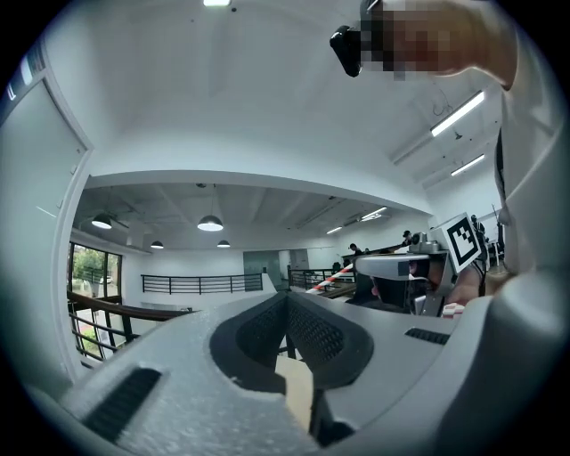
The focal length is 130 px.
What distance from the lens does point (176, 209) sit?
4155 millimetres

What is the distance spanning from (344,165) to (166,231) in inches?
306.09

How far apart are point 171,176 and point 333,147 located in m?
2.24

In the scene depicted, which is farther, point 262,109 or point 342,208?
point 342,208

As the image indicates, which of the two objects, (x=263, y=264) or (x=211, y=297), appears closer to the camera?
(x=211, y=297)

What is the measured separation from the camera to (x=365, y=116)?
6.568 feet

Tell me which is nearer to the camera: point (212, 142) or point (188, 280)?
point (212, 142)

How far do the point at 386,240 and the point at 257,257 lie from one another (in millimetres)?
6677

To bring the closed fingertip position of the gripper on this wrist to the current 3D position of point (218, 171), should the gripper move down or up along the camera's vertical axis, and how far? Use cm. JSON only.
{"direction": "up", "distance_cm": 57.1}

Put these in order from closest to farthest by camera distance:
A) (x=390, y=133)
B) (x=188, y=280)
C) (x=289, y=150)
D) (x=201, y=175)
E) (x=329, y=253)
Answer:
1. (x=201, y=175)
2. (x=289, y=150)
3. (x=390, y=133)
4. (x=188, y=280)
5. (x=329, y=253)

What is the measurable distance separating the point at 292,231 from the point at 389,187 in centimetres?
612.9

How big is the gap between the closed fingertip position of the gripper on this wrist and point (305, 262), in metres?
8.29

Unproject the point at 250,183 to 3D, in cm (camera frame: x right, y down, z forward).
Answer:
(-37.1, -46.6, 137.1)

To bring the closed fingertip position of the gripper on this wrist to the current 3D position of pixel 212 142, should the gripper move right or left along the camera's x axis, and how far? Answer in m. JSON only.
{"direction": "left", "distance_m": 0.801}

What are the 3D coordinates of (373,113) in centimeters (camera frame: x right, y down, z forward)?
(175.1, -225.6, 191.2)

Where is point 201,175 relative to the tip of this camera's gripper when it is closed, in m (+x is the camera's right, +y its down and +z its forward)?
(-0.819, -0.545, 1.025)

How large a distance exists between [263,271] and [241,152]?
6710mm

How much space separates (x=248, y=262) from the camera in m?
6.94

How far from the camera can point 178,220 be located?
497.2 centimetres

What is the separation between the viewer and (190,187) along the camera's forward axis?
132.87 inches

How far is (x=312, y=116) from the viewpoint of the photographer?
78.72 inches

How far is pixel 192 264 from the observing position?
227.30 inches

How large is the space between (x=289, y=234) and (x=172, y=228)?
252.52 inches

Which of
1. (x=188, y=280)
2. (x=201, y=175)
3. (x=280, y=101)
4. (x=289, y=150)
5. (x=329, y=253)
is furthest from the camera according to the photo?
(x=329, y=253)

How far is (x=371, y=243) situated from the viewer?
6.31m

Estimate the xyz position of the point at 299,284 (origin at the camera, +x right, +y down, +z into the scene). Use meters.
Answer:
(0.774, 3.187, 7.017)

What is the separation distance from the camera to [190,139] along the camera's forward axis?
113.3 centimetres
